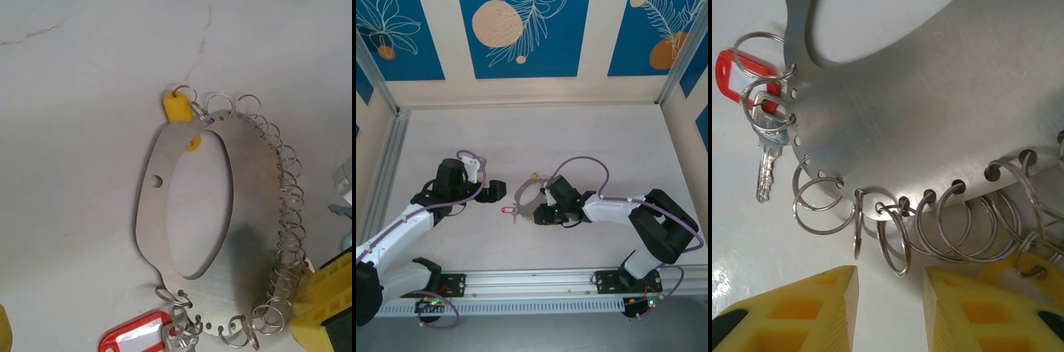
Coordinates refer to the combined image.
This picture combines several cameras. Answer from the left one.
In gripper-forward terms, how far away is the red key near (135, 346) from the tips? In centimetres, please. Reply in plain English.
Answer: Around 8.7 centimetres to go.
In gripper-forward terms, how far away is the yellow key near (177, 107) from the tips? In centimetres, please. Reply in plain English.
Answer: Around 21.2 centimetres to go.
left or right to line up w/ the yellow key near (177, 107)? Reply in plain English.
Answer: The yellow key near (177, 107)? left.
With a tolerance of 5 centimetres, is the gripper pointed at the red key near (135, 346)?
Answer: No
